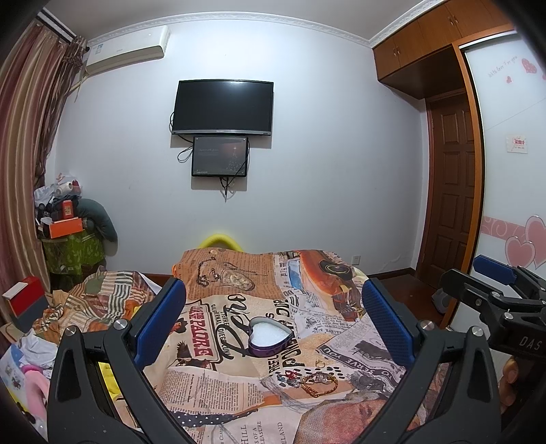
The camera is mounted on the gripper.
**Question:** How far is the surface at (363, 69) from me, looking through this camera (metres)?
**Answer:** 1.54 meters.

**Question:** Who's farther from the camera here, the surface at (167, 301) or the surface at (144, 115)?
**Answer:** The surface at (144, 115).

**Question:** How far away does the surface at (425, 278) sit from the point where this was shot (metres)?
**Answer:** 1.80 meters.

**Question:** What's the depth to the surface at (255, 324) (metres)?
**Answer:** 0.46 meters.

